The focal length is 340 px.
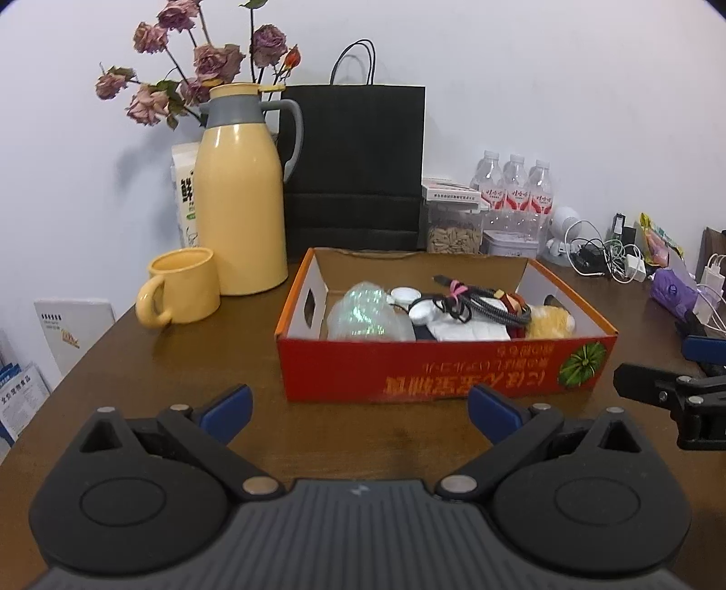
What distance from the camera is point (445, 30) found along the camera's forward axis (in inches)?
20.38

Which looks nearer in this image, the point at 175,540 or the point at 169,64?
the point at 175,540

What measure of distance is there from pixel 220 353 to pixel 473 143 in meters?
0.623

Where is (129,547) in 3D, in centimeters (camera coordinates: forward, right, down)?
(3.4, -3.8, 4.0)

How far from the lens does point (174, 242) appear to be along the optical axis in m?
0.709

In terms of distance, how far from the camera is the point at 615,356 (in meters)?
0.355

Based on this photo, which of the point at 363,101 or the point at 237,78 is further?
the point at 237,78

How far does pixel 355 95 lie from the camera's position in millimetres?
504

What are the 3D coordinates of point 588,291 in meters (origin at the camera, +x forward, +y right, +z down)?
(0.550, 0.439, -0.023)

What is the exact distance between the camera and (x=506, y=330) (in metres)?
0.302

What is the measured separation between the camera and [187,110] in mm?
462

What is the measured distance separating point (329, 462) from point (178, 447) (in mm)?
184

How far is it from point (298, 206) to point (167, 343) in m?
0.333

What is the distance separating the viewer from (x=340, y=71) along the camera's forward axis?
565mm

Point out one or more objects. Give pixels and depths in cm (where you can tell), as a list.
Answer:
- yellow plush (551, 320): 32.4 cm
- black paper bag (354, 168): 55.7 cm
- yellow mug (182, 286): 38.7 cm
- coiled black cable (481, 304)
- iridescent wrap ball (363, 313): 26.5 cm
- red cardboard box (431, 368): 27.3 cm

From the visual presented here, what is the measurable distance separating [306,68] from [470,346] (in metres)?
0.620

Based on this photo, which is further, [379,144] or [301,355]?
[379,144]

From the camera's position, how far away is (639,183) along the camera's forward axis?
0.644m
